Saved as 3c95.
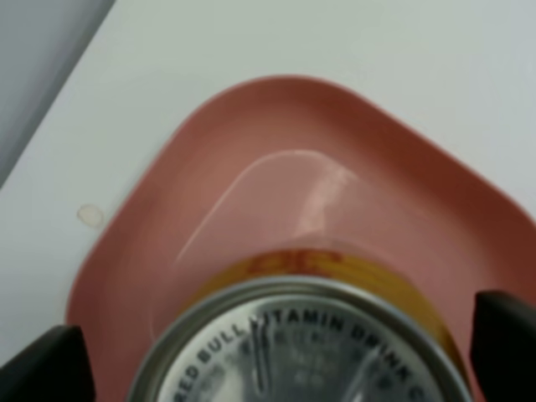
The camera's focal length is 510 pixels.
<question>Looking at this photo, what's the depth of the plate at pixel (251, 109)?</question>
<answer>19.3 centimeters</answer>
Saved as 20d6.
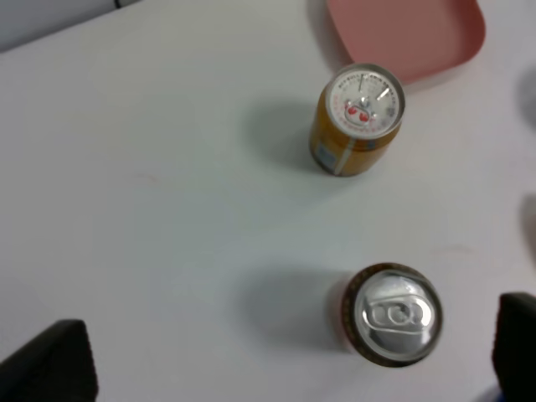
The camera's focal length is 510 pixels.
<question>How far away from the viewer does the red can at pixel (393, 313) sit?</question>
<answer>31.5 centimeters</answer>
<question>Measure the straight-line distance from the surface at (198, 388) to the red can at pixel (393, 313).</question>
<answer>18.6 centimeters</answer>
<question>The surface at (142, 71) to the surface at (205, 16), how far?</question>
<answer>8.5 centimeters</answer>
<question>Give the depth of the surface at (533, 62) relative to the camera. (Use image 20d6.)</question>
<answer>49.4 centimeters</answer>
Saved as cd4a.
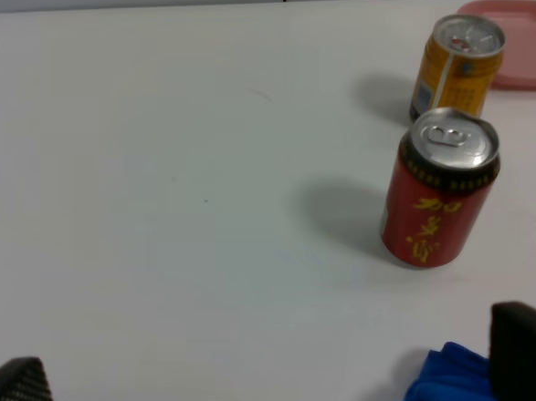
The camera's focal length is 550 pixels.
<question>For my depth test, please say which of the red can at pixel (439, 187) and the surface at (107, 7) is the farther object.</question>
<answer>The surface at (107, 7)</answer>
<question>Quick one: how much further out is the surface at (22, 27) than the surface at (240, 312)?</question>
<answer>25.9 centimeters</answer>
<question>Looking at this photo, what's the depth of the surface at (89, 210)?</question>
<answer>48.9 centimeters</answer>
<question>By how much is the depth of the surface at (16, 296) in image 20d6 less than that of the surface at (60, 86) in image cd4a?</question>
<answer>16.5 centimeters</answer>
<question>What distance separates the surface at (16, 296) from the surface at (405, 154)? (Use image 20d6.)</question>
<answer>36.3 centimeters</answer>
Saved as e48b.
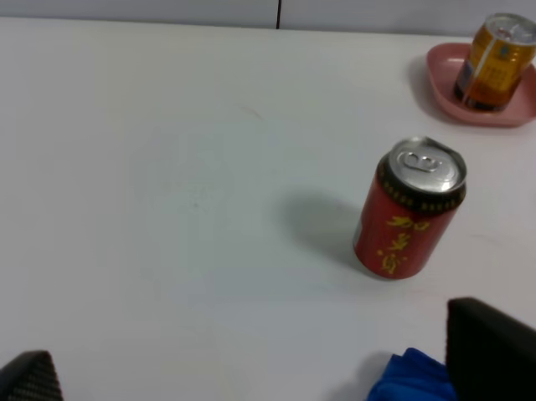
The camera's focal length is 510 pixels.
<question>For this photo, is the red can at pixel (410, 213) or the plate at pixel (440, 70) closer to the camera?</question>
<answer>The red can</answer>
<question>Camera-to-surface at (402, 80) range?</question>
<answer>64.2 centimeters</answer>
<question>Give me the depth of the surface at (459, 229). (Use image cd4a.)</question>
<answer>40.0 centimeters</answer>
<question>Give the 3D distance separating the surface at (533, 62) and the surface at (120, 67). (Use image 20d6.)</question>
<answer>39.7 centimeters</answer>
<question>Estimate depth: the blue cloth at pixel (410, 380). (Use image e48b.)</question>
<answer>36.6 centimeters</answer>
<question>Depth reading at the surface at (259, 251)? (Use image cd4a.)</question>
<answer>45.6 centimeters</answer>
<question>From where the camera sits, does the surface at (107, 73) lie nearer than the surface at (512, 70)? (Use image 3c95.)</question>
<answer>Nope</answer>
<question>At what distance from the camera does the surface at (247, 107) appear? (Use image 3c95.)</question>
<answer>19.3 centimeters</answer>
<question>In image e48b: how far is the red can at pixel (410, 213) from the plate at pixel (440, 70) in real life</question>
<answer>35.7 centimeters</answer>
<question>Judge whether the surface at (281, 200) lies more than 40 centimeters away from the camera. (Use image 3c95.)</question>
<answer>Nope</answer>
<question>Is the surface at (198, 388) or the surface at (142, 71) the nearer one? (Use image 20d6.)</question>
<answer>The surface at (198, 388)</answer>
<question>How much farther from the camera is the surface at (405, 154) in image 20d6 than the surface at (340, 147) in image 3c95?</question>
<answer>28.0 centimeters</answer>
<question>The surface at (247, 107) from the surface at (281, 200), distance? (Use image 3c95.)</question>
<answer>3.7 centimeters</answer>
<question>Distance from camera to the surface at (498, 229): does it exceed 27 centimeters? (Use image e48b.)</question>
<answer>Yep</answer>
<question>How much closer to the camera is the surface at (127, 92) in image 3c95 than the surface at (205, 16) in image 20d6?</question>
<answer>30.2 centimeters</answer>
